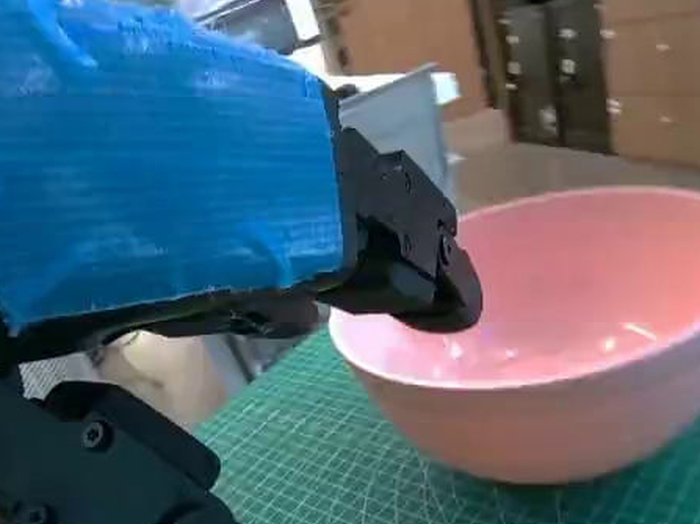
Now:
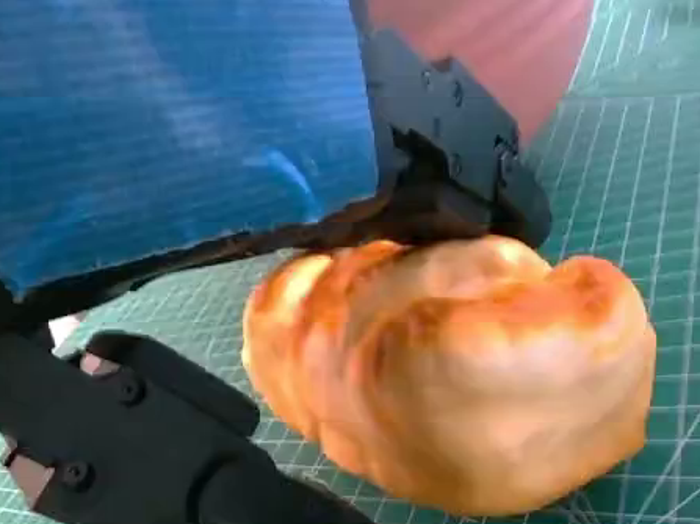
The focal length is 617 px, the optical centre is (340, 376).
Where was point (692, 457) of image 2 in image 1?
out of view
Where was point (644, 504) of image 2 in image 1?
out of view
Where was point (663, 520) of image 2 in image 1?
out of view
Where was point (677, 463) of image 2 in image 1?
out of view
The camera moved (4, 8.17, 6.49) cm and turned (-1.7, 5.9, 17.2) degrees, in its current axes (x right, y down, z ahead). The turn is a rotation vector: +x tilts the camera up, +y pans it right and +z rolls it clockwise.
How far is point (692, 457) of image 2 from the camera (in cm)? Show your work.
Match in image 1: out of view, so can't triangulate
Depth by eye ~ 12.2 cm
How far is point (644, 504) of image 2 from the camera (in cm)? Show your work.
Match in image 1: out of view, so can't triangulate
Depth by eye ~ 12.1 cm
